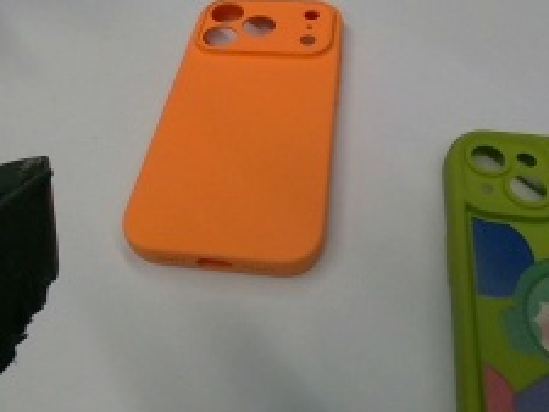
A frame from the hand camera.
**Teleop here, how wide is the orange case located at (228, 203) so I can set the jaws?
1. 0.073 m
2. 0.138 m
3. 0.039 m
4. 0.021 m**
1

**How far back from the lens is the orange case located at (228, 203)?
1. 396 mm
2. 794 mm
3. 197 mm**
3

